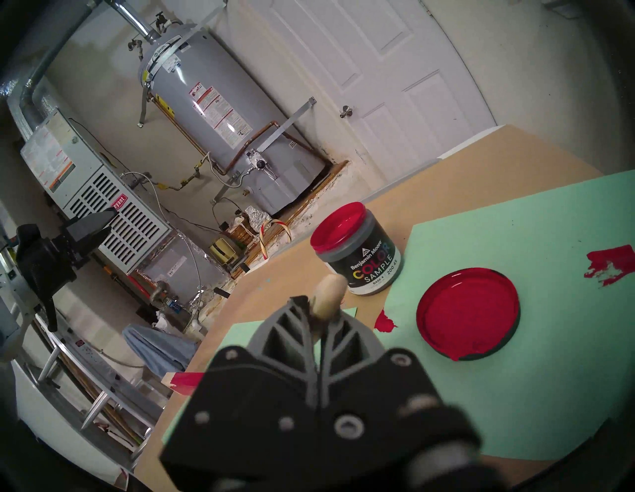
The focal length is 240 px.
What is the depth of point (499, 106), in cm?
77.3
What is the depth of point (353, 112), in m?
1.398
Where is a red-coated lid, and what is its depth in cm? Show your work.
Position in the image: (467, 314)
Edge pixels: (419, 331), (518, 298)
Apparent size = √((518 − 419)² + (331 − 298)²) = 104 px
Actual size ≈ 7.1 cm
Distance = focal length × actual size / apparent size = 240 × 7.1 / 104 = 16.4 cm
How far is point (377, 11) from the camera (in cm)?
81.8
